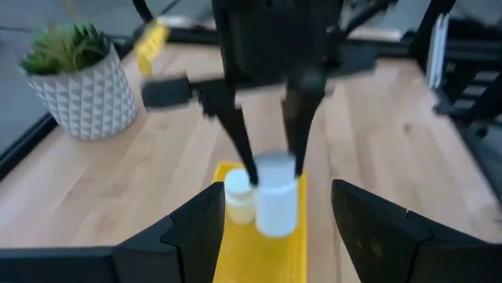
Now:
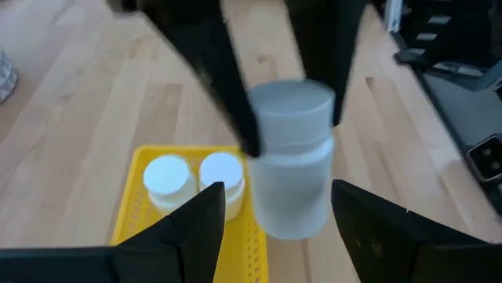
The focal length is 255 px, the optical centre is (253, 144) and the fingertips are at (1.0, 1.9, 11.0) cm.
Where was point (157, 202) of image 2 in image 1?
[229, 200]
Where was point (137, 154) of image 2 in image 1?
[218, 166]
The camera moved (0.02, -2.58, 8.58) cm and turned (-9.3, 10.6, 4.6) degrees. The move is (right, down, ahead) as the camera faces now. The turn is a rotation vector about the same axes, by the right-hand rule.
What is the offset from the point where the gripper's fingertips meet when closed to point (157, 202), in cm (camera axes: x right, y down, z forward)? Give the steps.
Same point in image 1: (229, 200)
Lens distortion: small
Corrected for the turn = (229, 200) rotated by (9.3, -10.6, -4.6) degrees = (184, 162)
Disparity in y = 162 - 202 = -40 px
Pixels from centre = 162 - 144 = 18 px
Depth = (focal length * move down - pixels from centre * move ahead) / disparity = (255 * (-2.58) - 18 * 8.58) / (-40) = (-657.9 - 154.44) / (-40) = -812.34 / (-40) = 20.3 cm
Right of the camera = (x - centre x) * depth / focal length = (157 - 253) * 20.3 / 255 = -7.6 cm
Down from the camera = (y - centre y) * depth / focal length = (202 - 144) * 20.3 / 255 = 4.6 cm
From the fingertips = (right, down, depth) - fingertips = (-7.6, 4.6, 20.3) - (1.0, 1.9, 11.0) = (-8.6, 2.7, 9.3) cm
Would the fingertips close on that exact spot? no
